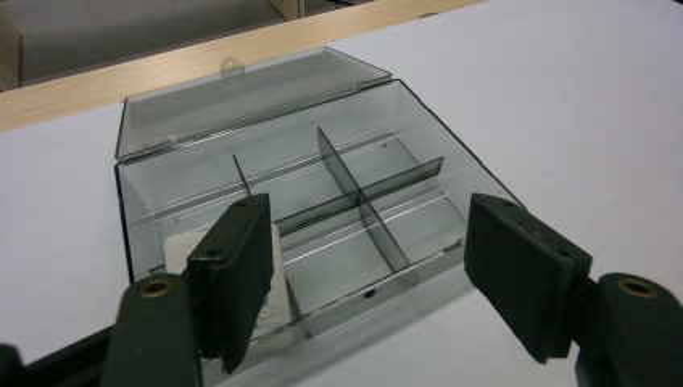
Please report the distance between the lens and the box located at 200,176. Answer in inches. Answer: 8.9 inches.
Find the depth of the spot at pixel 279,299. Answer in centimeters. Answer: 16.6 centimeters.
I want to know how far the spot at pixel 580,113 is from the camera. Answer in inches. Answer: 11.5 inches.
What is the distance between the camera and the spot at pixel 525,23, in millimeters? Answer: 387 millimeters.
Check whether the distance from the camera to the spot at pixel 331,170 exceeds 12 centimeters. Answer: Yes.
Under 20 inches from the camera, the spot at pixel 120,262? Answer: Yes.
